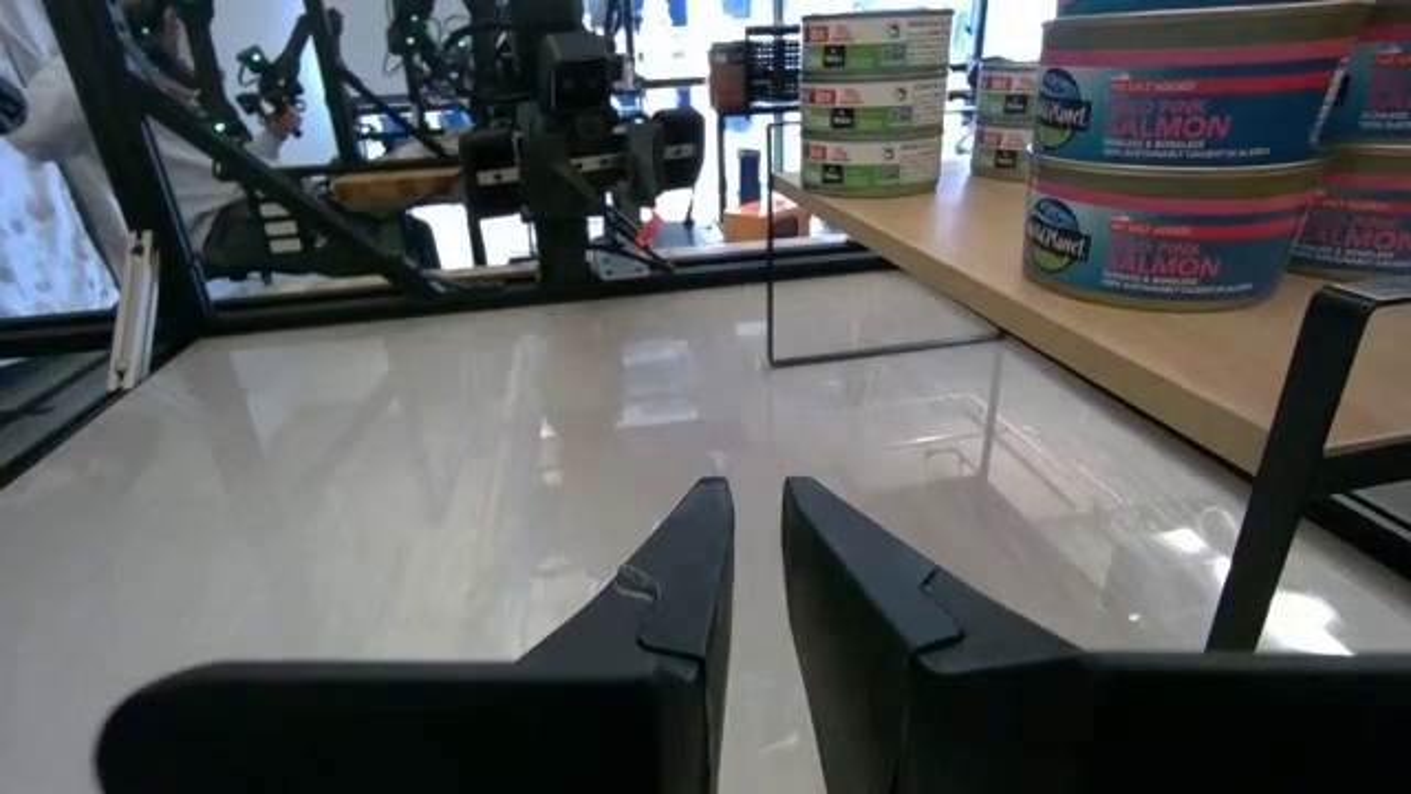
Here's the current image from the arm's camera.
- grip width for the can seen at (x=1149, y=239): 4.3 centimetres
